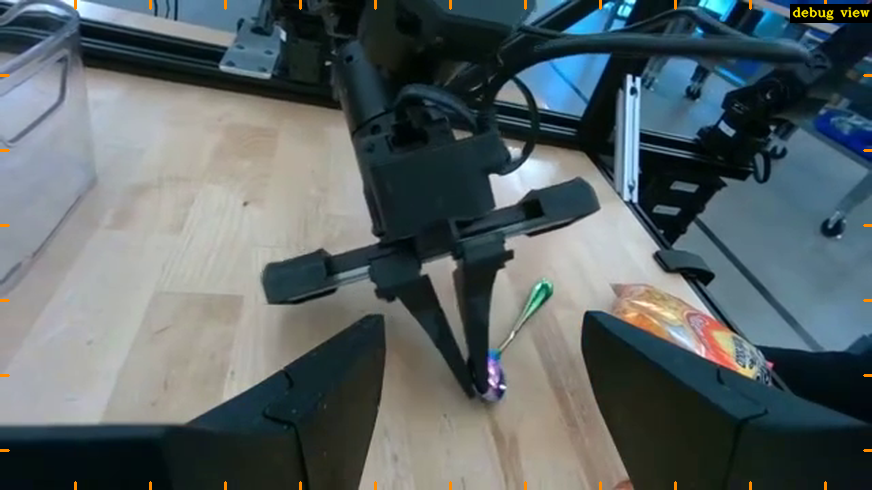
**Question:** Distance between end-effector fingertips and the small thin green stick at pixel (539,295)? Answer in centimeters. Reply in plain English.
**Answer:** Around 23.0 cm to the small thin green stick at pixel (539,295).

